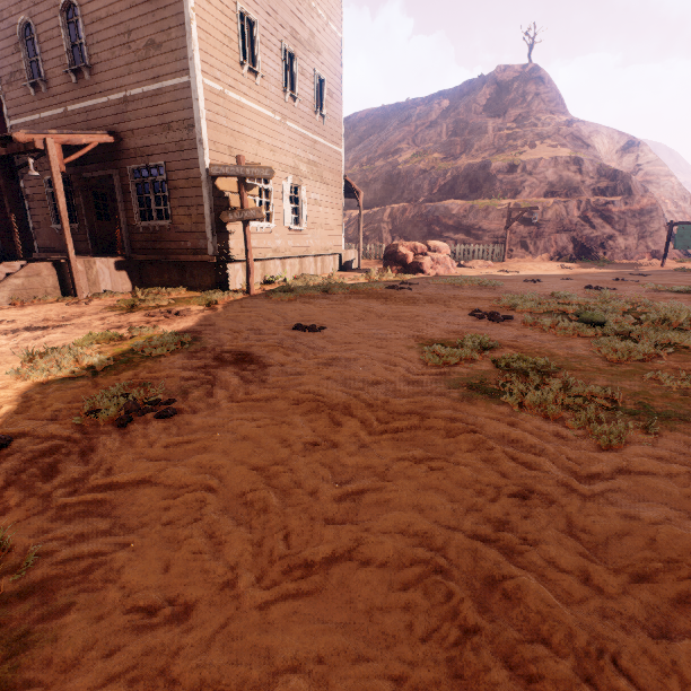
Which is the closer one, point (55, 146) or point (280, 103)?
point (55, 146)

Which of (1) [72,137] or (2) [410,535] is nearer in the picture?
(2) [410,535]

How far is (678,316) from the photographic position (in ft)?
21.5

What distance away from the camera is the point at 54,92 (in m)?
10.2

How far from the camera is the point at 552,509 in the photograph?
204 centimetres

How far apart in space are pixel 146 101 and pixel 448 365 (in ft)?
32.8

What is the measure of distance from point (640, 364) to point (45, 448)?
6.04 m

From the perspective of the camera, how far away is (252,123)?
1007 centimetres

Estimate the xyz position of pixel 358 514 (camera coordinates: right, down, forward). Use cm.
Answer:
(7, 95, 203)

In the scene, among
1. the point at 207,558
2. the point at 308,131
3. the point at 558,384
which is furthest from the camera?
the point at 308,131

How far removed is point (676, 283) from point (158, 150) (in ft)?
51.4

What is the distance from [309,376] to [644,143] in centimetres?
4994

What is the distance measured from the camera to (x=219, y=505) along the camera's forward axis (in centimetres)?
208

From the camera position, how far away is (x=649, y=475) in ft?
7.71

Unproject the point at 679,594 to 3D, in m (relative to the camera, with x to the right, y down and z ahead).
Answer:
(1.43, 1.07, 1.57)

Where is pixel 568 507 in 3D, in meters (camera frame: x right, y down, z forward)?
(1.26, 0.92, 2.06)

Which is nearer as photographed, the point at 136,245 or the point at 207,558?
the point at 207,558

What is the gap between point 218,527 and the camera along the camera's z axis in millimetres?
1896

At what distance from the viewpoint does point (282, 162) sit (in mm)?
11518

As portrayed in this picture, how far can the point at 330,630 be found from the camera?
1418mm

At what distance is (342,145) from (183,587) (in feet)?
54.1

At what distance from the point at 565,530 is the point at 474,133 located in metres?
44.3

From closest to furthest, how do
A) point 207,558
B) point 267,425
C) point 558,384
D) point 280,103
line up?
point 207,558 < point 267,425 < point 558,384 < point 280,103
